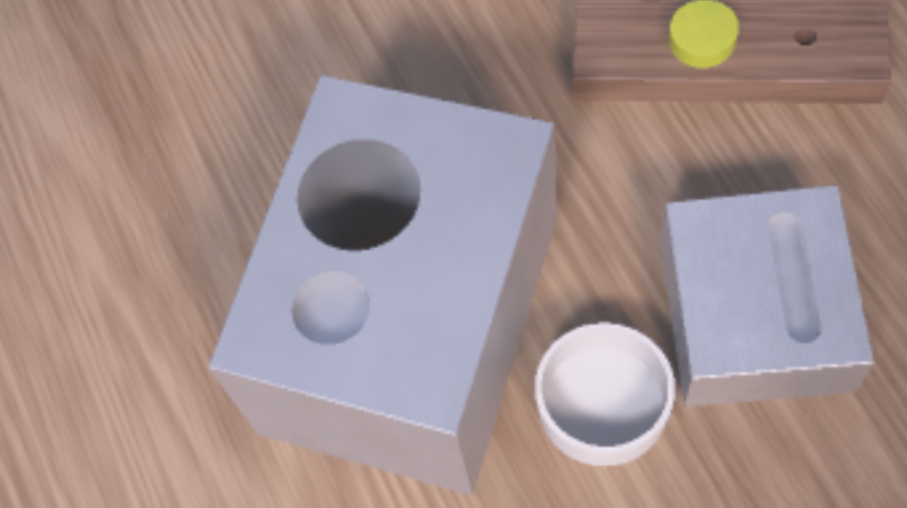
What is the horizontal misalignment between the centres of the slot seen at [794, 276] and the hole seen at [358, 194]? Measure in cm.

15.3 centimetres.

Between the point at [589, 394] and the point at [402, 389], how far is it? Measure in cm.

10.0 centimetres.

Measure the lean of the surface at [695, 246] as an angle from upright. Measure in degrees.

90 deg.

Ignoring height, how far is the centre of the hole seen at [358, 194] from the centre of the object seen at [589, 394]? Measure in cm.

9.9 centimetres.

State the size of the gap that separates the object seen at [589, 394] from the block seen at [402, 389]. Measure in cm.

1.2 centimetres.

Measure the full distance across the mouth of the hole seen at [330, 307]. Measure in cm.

2.7 centimetres.

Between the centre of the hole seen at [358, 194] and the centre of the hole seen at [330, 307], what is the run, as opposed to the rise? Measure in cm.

4.3 centimetres.

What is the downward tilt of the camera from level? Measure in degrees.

65 deg.

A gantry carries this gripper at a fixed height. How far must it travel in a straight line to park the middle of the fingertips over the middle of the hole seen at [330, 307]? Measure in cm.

17.3 centimetres.

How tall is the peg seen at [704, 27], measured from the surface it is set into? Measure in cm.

0.8 centimetres.

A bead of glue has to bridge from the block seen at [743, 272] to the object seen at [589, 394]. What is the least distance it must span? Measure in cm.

0.5 centimetres.

